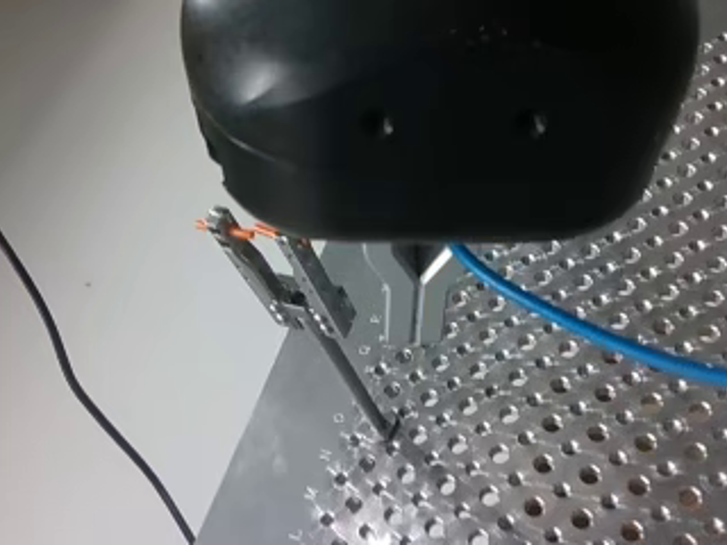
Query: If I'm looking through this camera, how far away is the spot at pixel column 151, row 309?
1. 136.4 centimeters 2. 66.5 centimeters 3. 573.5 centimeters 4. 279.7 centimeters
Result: 1
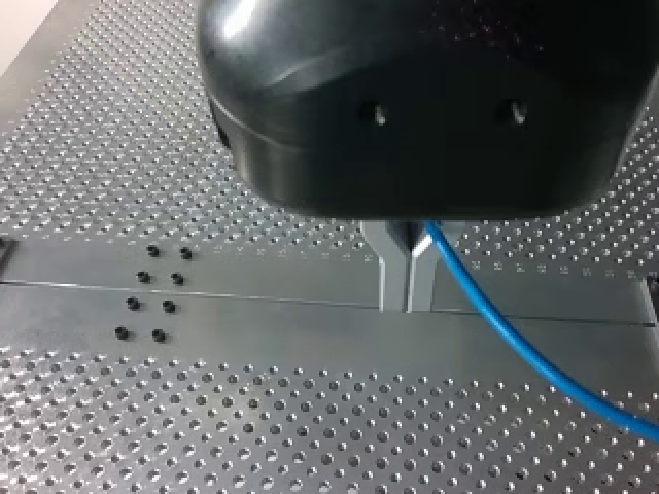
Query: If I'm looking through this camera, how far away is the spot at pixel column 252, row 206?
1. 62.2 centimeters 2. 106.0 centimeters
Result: 1
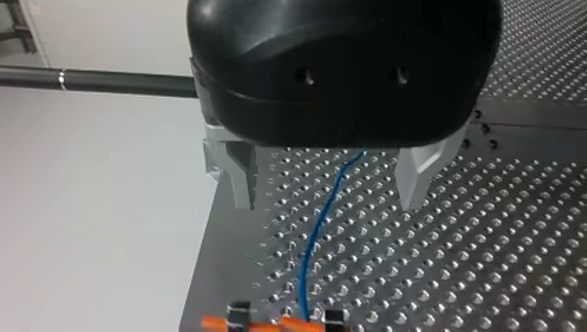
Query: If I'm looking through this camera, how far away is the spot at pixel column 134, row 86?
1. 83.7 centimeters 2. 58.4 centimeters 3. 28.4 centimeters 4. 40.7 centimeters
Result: 2
